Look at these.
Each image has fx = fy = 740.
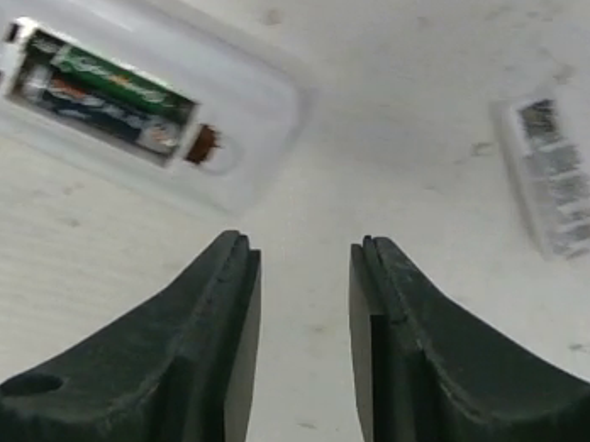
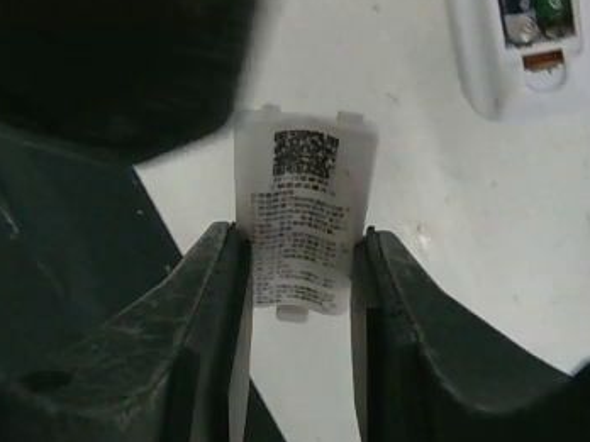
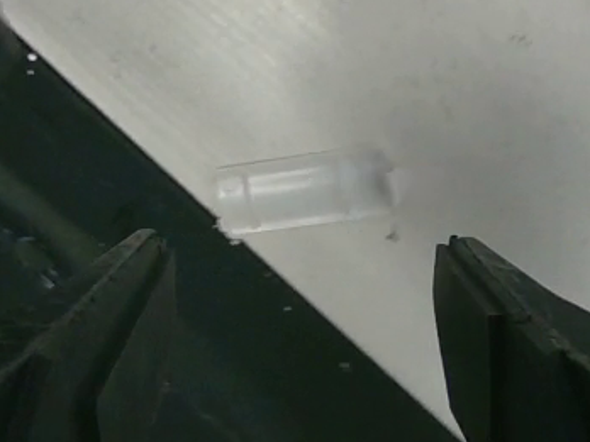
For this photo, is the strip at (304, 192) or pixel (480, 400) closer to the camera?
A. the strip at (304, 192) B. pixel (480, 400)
B
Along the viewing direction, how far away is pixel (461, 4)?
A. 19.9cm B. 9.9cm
A
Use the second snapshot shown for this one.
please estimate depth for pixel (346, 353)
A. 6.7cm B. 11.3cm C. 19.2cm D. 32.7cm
D
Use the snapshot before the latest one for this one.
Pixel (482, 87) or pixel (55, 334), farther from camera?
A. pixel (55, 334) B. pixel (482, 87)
A
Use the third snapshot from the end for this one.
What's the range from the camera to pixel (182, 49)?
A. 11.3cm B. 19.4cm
B
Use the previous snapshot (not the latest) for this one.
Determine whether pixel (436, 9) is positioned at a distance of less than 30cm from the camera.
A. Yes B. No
A
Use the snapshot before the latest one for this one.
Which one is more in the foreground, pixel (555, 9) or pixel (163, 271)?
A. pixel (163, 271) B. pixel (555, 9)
B
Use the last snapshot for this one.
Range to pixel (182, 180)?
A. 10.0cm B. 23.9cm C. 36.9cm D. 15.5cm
B
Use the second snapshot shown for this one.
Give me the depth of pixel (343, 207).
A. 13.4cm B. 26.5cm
A
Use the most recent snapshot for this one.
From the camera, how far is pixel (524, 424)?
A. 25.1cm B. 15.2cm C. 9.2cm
C
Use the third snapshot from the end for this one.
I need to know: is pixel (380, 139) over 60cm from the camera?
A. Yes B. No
B
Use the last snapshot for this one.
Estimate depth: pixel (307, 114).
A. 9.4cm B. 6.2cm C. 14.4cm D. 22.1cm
D
